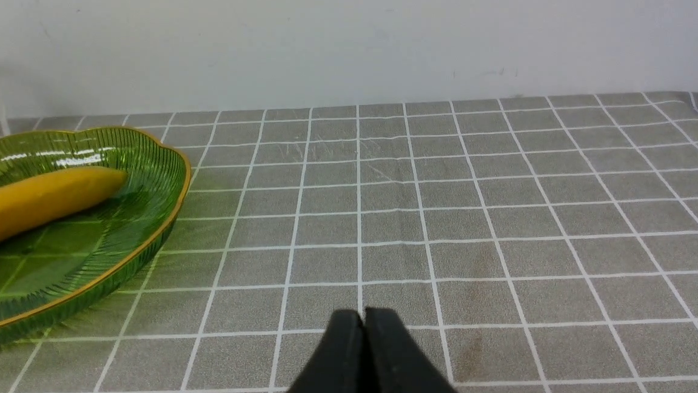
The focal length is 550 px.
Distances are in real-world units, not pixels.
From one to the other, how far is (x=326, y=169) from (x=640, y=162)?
0.877ft

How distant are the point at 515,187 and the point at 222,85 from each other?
31.0 centimetres

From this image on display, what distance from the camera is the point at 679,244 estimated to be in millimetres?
381

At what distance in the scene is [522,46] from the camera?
54.6cm

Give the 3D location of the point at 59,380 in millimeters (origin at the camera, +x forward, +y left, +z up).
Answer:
(312, 165, -105)

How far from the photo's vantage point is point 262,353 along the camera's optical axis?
31.9 cm

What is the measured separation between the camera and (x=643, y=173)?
1.502ft

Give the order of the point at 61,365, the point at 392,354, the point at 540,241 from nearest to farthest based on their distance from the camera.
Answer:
the point at 392,354, the point at 61,365, the point at 540,241

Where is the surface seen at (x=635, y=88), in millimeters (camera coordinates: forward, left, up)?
(577, -297, 112)

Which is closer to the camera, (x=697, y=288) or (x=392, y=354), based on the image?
(x=392, y=354)

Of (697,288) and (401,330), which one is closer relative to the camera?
(401,330)

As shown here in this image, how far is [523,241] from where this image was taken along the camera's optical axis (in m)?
0.390

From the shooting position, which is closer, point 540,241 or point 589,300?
point 589,300

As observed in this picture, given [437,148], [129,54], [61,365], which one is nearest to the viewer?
[61,365]

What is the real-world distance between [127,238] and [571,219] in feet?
1.075

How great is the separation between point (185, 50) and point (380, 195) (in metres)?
0.254

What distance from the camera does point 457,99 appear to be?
1.916ft

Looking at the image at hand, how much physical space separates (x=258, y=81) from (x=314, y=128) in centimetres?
7.9

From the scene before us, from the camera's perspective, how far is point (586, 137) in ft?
1.670

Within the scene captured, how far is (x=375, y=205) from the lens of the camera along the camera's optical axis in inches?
17.06

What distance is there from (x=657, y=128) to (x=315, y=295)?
0.374 m

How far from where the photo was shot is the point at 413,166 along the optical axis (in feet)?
1.574

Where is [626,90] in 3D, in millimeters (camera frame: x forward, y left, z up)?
(578, -287, 110)
